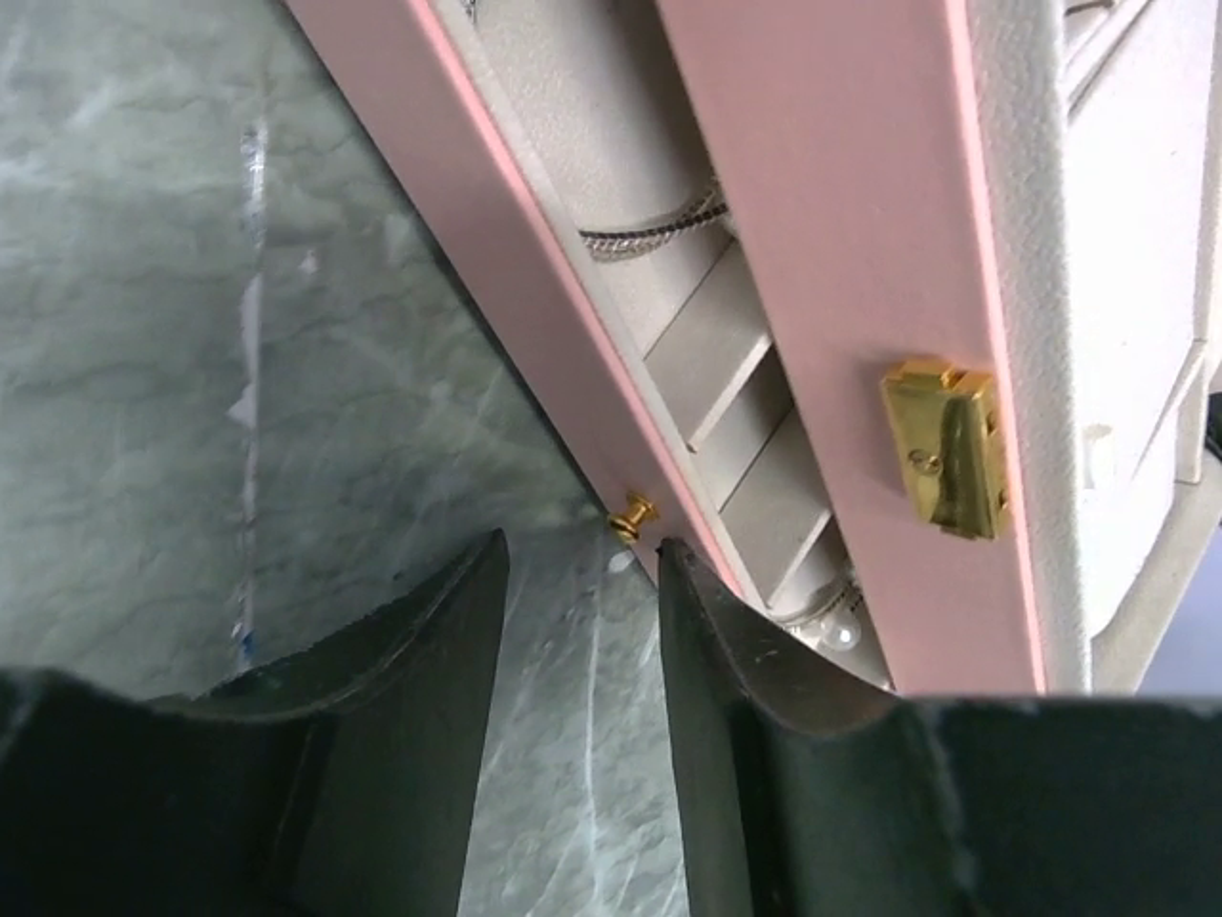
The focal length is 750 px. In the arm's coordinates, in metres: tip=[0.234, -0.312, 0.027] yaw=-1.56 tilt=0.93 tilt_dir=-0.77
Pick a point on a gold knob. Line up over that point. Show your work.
Gold knob: pixel (625, 524)
Going straight down, the gripper lands at: (534, 532)
Gap right in the image ≈ 0.011 m
Gap up in the image ≈ 0.004 m
Image right, in the arm's axes = (cos(yaw), sin(yaw)) = (cos(-1.56), sin(-1.56)) = (0.011, -1.000)
Image up, in the arm's axes = (-sin(yaw), cos(yaw)) = (1.000, 0.011)
Move = gap right · image right + gap up · image up = 0.011 · (0.011, -1.000) + 0.004 · (1.000, 0.011) = (0.004, -0.011) m
Target = tip + move = (0.234, -0.312) + (0.004, -0.011) = (0.238, -0.323) m
Length of the move = √(0.004² + (-0.011)²) = 0.012 m
Lined up before the move (within 0.02 m)? 0.012 < 0.02, so yes
